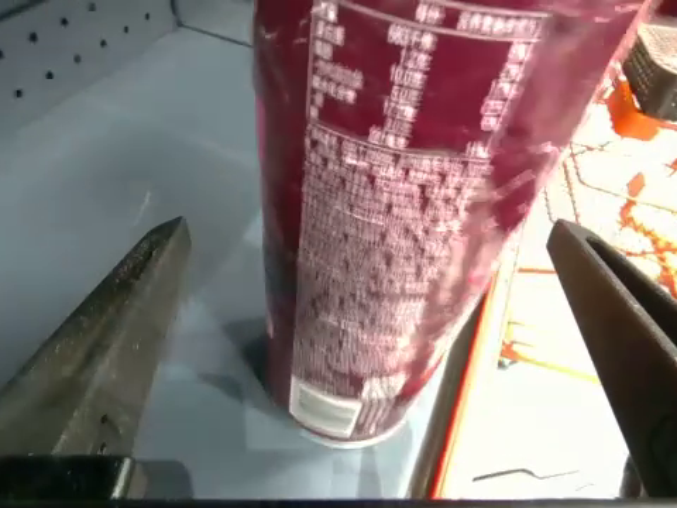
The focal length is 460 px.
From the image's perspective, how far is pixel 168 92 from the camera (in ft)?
1.025

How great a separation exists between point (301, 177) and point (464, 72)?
0.115 ft

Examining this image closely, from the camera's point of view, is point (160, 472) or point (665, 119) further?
point (665, 119)

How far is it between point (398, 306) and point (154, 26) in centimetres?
35.2

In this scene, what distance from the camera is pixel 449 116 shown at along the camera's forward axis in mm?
72

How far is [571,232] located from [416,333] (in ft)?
0.151

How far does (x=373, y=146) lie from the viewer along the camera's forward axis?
0.077 meters

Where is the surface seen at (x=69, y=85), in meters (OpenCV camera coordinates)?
(-0.177, -0.111, 0.300)

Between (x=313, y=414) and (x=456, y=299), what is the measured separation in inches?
2.65

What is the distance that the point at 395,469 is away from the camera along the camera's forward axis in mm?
174

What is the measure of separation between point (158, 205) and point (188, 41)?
185mm

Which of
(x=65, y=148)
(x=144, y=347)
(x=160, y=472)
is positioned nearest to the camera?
(x=144, y=347)

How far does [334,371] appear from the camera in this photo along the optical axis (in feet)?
0.414

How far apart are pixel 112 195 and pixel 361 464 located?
0.185 meters

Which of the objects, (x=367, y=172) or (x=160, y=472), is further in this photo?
(x=160, y=472)

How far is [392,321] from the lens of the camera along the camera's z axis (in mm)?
108

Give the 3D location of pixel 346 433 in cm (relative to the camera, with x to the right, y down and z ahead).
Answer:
(0.3, 6.1, 15.6)

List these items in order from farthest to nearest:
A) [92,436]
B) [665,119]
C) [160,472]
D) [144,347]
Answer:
[665,119]
[160,472]
[144,347]
[92,436]

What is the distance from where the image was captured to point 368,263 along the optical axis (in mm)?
96

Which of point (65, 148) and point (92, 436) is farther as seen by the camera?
point (65, 148)

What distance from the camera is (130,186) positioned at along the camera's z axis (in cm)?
24.9

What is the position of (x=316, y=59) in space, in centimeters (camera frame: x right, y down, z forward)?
(-0.3, -3.0, 7.2)

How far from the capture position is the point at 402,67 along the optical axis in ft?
0.222
